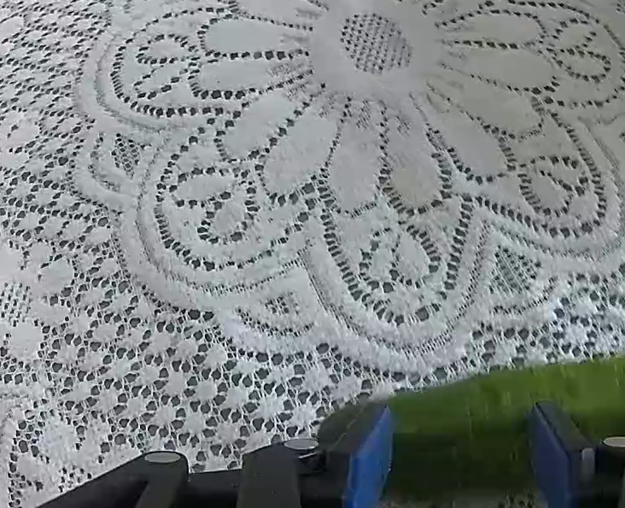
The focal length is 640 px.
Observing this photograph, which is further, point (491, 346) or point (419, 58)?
point (419, 58)

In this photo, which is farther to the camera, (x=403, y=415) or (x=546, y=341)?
(x=546, y=341)

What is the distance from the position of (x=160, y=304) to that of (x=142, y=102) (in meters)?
0.087

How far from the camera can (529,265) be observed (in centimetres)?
21.9

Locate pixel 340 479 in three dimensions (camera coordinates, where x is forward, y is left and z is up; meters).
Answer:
(0.105, -0.004, -0.039)

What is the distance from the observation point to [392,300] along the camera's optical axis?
0.716 feet

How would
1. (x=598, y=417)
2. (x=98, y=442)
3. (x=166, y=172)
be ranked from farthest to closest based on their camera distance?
(x=166, y=172)
(x=98, y=442)
(x=598, y=417)

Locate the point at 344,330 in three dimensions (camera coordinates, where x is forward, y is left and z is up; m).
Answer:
(0.216, -0.011, -0.026)

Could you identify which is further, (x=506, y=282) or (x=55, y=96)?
(x=55, y=96)

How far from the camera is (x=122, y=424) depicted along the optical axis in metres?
0.211

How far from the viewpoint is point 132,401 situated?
21.2 centimetres

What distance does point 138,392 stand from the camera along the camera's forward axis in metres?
0.214

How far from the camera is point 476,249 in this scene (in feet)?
0.728

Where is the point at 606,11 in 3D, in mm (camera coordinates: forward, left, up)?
(263, -134, 117)

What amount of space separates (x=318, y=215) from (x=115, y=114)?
9.9cm

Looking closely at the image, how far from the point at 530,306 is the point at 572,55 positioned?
0.394ft

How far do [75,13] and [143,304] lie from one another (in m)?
0.156

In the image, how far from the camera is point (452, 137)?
239mm

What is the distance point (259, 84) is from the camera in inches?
10.05

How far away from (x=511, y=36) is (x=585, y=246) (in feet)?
0.336

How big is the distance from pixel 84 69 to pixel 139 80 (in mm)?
31

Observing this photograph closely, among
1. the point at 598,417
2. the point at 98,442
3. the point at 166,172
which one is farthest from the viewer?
the point at 166,172

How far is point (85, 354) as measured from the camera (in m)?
0.220
